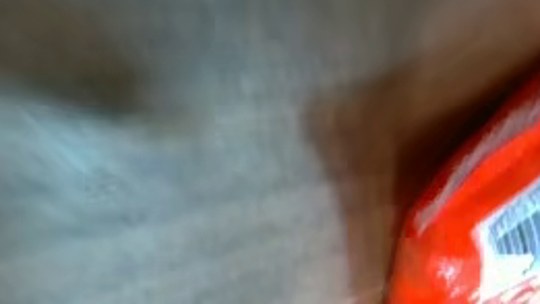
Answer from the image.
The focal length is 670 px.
Give an estimate of the distance between the surface at (187, 38) and the surface at (123, 187).
A: 6.7cm B: 2.2cm C: 3.8cm
=> B: 2.2cm
Is the surface at (104, 81) further back in the scene than the surface at (282, 100)?
A: Yes B: No
=> B: No
If I'm looking through this camera, how far away is the surface at (472, 166)?
A: 13.8cm B: 8.5cm
=> A: 13.8cm
What distance is there between the surface at (288, 38) and the surface at (282, 100)?
A: 2.3cm B: 4.9cm C: 1.1cm D: 10.3cm
=> C: 1.1cm
What's the depth of the surface at (288, 38) in this frame?
A: 8.8cm B: 4.1cm C: 19.1cm D: 1.9cm
=> A: 8.8cm
Kindly provide the distance between the surface at (278, 143) and the surface at (104, 81).
A: 2.2cm B: 10.9cm C: 3.7cm D: 6.4cm
=> C: 3.7cm
